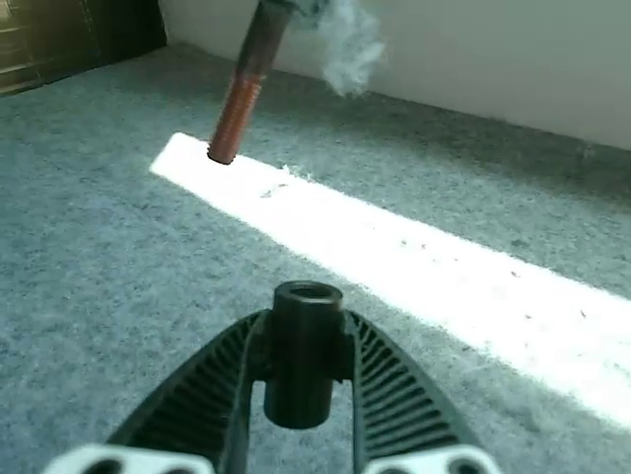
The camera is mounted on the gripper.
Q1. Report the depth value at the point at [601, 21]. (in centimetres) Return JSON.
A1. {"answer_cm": 35}

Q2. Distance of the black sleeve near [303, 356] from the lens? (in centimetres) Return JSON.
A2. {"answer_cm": 12}

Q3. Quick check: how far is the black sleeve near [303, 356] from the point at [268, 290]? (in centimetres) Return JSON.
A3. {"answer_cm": 16}

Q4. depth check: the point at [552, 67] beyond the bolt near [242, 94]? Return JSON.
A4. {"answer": true}

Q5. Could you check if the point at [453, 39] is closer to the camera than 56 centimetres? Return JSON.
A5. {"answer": true}

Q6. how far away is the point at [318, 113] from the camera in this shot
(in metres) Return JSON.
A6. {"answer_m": 0.47}

